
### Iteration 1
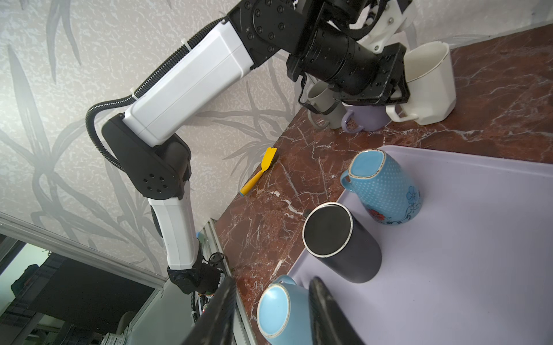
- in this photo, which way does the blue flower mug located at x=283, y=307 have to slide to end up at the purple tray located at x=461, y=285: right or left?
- right
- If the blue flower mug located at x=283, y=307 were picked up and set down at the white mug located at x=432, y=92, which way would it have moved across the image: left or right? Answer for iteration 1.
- right

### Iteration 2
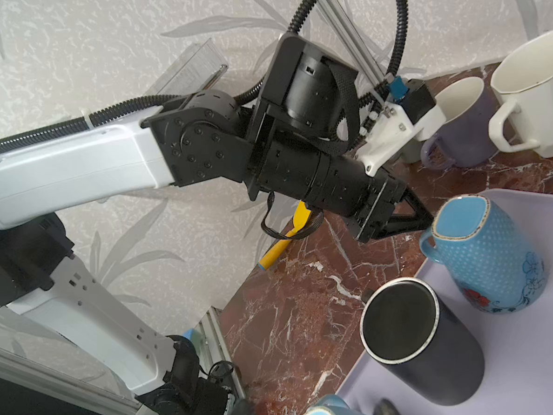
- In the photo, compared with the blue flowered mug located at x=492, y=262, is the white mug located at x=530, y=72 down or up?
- up
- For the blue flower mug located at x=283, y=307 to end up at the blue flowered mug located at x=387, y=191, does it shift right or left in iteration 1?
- right
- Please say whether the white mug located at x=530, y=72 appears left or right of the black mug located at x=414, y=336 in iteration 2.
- right
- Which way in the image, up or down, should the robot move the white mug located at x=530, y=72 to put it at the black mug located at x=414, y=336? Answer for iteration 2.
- down
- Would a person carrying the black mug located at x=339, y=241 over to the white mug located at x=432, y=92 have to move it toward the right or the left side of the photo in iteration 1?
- right
